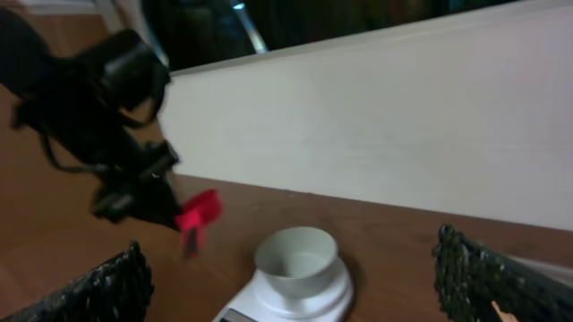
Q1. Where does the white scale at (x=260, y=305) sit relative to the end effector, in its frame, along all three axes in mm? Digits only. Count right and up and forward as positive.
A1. (-35, -292, 218)

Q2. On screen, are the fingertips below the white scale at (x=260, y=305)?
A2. no

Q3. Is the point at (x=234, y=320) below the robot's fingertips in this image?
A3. yes

